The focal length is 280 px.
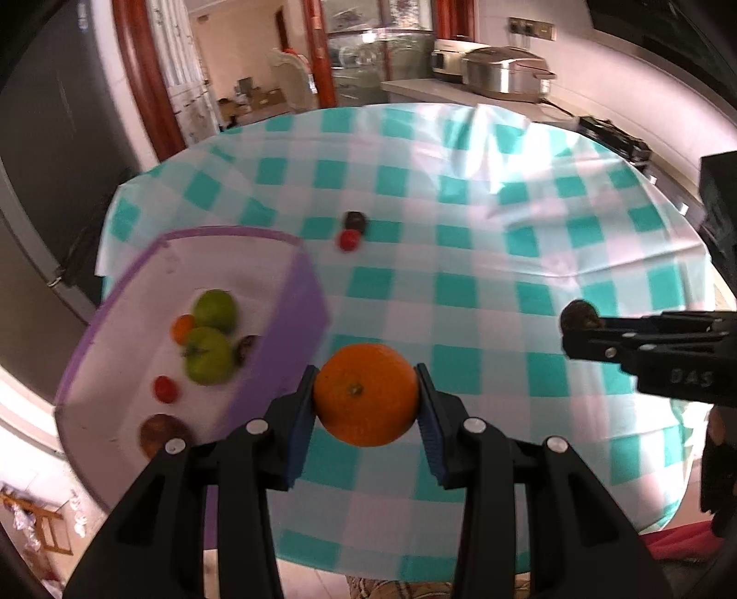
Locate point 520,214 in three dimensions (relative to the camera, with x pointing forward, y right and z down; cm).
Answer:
(41.4, 25.8, -15.7)

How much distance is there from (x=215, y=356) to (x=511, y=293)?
0.374 metres

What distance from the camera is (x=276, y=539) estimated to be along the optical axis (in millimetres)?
194

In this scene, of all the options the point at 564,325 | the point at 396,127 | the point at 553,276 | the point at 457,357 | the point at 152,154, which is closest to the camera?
the point at 564,325

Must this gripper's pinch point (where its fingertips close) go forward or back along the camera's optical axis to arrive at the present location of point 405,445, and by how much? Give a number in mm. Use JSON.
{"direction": "forward", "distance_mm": 120}

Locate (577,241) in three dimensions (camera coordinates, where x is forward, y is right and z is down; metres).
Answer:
(0.334, 0.315, -0.099)

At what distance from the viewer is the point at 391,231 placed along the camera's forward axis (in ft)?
1.462

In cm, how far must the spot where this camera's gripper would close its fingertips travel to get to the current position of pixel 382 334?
20.2

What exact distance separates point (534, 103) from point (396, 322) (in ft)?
3.405

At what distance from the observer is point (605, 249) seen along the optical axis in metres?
0.299

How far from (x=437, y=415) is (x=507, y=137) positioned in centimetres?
52.0

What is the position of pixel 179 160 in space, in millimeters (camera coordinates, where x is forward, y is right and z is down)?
(340, -309, -240)

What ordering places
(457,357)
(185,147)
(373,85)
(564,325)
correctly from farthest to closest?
(373,85) → (185,147) → (457,357) → (564,325)

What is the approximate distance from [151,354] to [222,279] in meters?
0.163

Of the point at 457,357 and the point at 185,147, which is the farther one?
the point at 185,147

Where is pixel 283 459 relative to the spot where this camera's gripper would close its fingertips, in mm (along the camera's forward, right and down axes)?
(-58, -25, 10)

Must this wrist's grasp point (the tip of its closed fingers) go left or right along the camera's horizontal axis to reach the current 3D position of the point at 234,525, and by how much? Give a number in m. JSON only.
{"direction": "left", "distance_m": 0.031}

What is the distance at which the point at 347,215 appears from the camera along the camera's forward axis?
0.437 metres

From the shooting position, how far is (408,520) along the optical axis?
20.4 centimetres

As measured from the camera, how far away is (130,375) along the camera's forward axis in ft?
0.944

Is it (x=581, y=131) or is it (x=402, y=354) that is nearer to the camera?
(x=402, y=354)

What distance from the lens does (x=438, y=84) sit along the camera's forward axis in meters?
0.889

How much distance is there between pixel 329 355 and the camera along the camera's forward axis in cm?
31.8

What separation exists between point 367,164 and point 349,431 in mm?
473

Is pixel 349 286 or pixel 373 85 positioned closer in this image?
pixel 349 286

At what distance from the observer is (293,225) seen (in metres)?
0.471

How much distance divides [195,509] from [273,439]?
0.120ft
